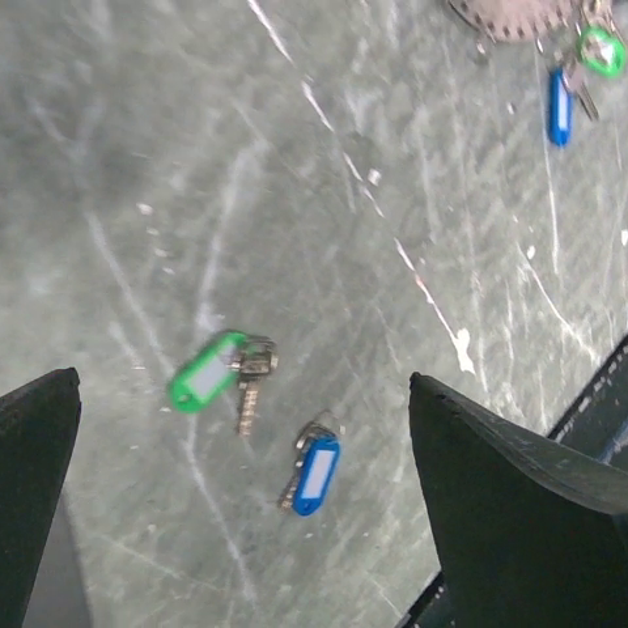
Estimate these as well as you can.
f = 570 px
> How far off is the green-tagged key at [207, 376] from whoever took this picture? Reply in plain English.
Its depth is about 10.9 in.
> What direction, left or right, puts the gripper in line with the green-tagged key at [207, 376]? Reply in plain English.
Left, I think.
